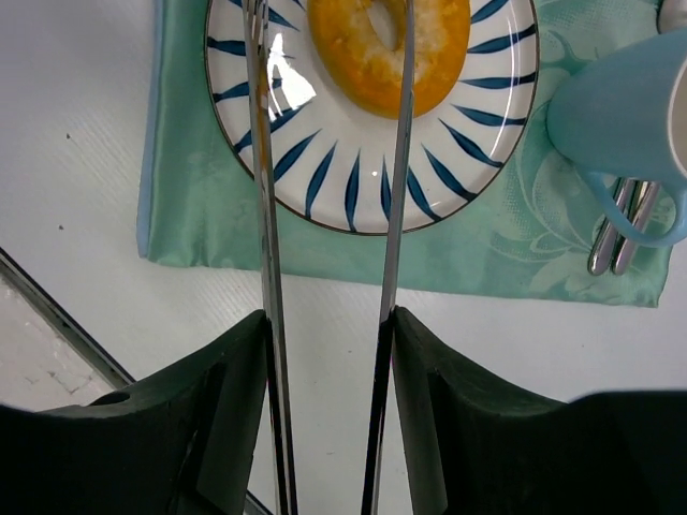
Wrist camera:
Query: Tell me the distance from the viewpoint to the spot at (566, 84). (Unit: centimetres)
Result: ~28.0cm
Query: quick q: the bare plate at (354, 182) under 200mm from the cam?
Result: no
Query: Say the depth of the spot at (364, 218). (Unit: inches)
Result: ~10.9in
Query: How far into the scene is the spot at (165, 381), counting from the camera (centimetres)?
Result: ~8.4cm
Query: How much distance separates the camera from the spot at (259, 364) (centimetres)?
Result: ~12.4cm
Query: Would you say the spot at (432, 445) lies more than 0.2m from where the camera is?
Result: no
